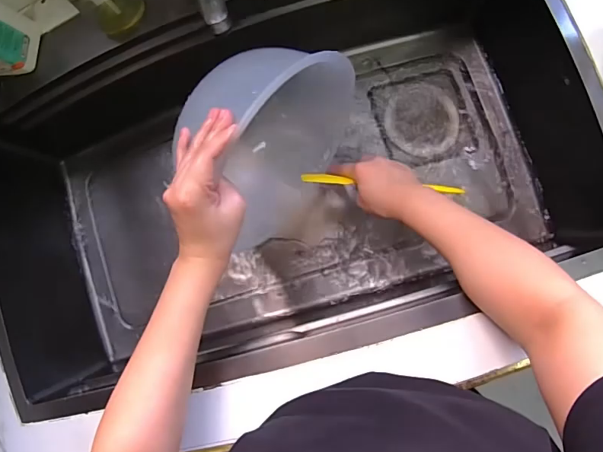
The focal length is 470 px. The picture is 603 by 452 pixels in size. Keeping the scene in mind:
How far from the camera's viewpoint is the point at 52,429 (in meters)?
0.458

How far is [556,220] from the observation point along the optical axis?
596 millimetres

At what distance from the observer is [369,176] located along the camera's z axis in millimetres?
518

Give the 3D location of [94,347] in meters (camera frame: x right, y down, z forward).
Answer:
(-0.313, 0.178, 0.639)

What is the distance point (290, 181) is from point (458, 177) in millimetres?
233

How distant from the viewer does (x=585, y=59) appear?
42.1 cm

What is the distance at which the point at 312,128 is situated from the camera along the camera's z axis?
60.5 centimetres

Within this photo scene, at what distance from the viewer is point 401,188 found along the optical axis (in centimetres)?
48.3

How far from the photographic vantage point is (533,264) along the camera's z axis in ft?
1.122

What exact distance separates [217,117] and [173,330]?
0.604ft

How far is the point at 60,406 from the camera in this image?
45.9cm

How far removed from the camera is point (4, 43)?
0.426 m

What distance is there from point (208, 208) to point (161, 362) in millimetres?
132

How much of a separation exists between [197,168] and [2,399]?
0.401 meters

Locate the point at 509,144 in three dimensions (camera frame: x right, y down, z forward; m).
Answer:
(0.298, -0.123, 0.621)

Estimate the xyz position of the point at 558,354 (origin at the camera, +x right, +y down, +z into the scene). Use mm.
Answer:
(186, 87, 290)
